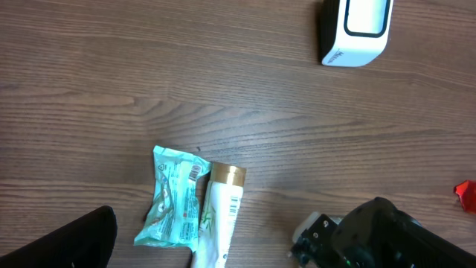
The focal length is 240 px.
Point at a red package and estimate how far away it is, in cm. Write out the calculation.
Position in the image: (465, 190)
Edge pixels: (465, 181), (465, 211)
Size in the image = 211 − 181 = 30 px
Physical size ≈ 5.4 cm
Depth = focal length × physical size / size in the image = 240 × 5.4 / 30 = 43.2 cm
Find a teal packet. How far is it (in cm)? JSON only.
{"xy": [175, 231], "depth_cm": 30.4}
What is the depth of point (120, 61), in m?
0.34
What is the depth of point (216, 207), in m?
0.30
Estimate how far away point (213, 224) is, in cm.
30.1
